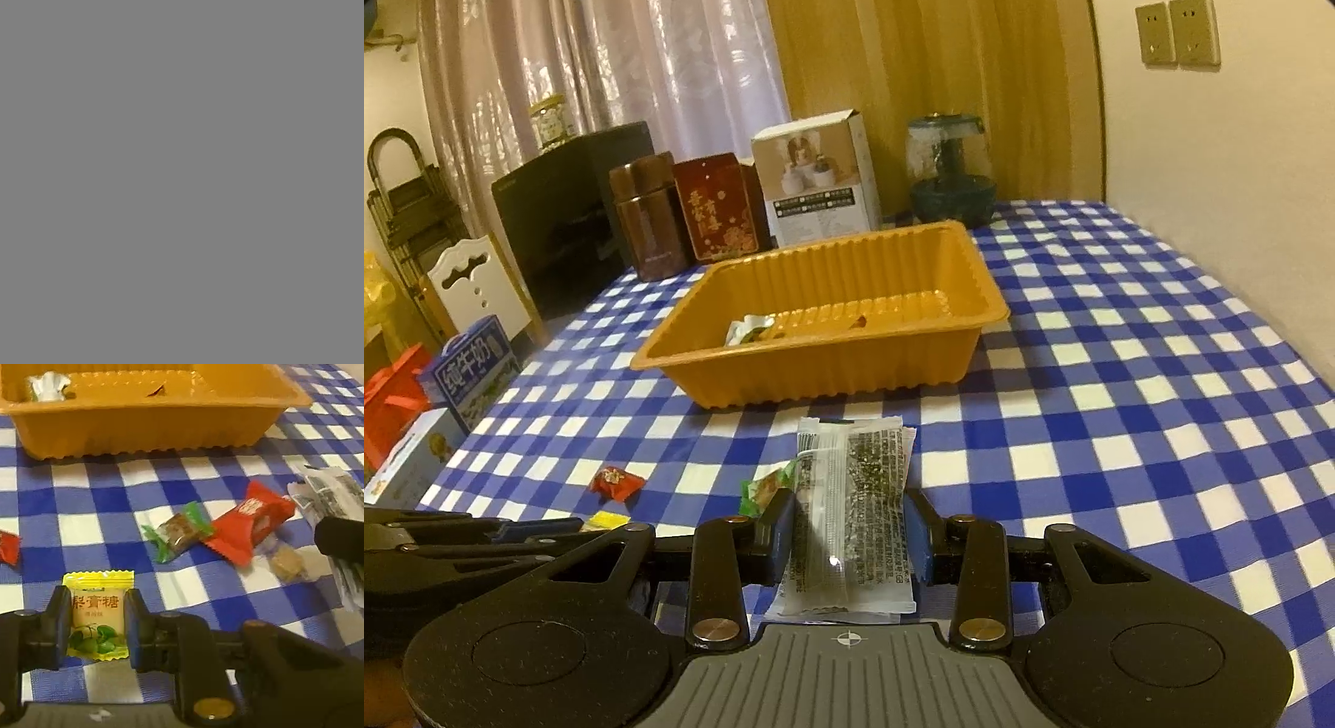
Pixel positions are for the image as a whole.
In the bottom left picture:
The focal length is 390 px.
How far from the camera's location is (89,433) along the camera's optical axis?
0.935ft

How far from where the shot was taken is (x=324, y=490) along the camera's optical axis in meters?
0.203

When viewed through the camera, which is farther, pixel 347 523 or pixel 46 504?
pixel 46 504

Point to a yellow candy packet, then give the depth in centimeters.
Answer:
(97,615), 13.7 centimeters

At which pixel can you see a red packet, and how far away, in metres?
(249,526), 0.258 metres

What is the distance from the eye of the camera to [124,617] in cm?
13.5

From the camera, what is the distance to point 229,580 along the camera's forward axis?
0.260 metres

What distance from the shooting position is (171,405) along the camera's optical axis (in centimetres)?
27.5

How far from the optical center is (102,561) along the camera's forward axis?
0.812 feet

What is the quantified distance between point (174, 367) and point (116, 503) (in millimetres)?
254

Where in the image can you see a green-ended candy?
(178,532)

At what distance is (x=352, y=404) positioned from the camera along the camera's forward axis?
0.528 meters

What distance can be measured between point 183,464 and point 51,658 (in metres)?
0.261

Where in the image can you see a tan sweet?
(286, 564)

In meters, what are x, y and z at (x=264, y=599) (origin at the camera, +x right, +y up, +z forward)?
(0.055, -0.036, 0.255)

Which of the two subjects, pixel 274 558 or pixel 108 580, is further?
pixel 274 558

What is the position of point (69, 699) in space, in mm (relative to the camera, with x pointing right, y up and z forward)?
(-54, -79, 183)

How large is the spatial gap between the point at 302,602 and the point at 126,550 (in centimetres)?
12.6

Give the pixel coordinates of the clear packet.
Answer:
(328, 494)

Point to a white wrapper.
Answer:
(48, 387)

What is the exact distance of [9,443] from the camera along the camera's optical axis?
0.302 meters

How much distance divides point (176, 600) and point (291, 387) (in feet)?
0.752

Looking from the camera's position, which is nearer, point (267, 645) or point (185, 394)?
point (267, 645)
